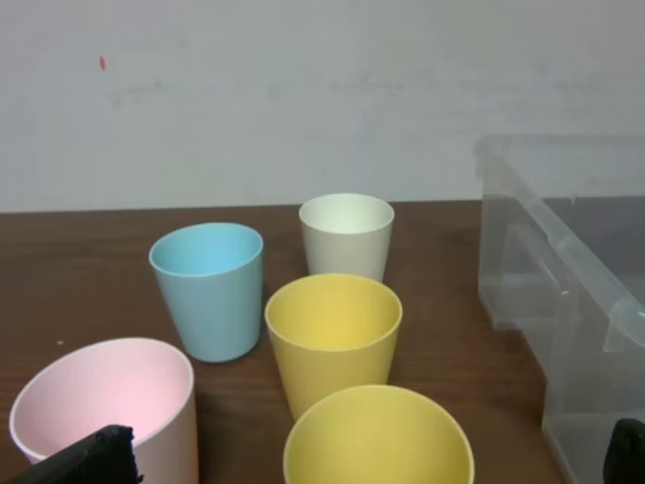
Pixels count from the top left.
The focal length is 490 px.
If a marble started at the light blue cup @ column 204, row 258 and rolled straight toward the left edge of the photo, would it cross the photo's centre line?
no
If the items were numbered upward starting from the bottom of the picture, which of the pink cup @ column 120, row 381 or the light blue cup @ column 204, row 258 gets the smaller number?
the pink cup
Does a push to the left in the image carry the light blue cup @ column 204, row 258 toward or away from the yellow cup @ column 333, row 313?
away from
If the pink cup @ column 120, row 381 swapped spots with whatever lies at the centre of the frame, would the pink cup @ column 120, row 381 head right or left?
right
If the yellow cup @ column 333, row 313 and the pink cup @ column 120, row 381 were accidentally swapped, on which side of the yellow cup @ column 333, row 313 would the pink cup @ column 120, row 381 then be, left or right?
right
